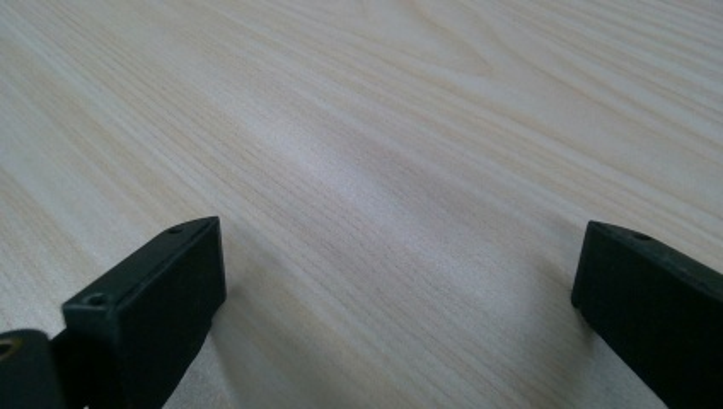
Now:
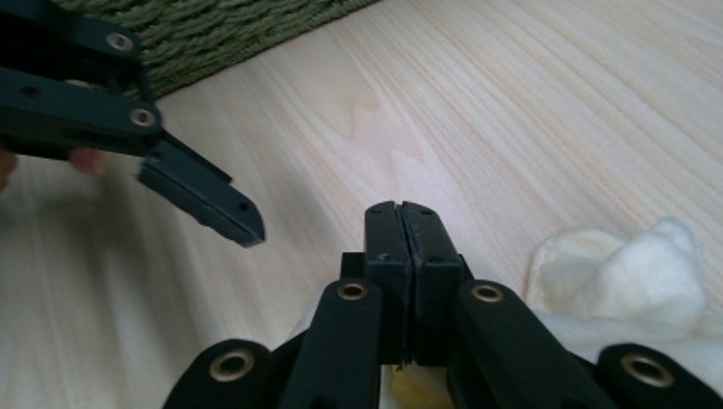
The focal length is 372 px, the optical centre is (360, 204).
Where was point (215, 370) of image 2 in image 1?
on the gripper
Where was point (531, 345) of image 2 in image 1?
on the gripper
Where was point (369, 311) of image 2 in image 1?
on the gripper
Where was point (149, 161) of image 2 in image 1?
moved
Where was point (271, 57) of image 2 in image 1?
out of view
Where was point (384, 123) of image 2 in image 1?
out of view
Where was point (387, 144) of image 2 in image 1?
out of view
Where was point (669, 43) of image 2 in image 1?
out of view
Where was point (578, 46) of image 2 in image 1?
out of view
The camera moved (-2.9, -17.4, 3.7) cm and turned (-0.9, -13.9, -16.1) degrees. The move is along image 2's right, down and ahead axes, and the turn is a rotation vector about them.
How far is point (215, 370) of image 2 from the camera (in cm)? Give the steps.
In image 1: it moves with the camera, so can't triangulate
Depth ≈ 5.5 cm
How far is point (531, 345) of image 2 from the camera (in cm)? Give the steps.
In image 1: it moves with the camera, so can't triangulate
Depth ≈ 5.7 cm
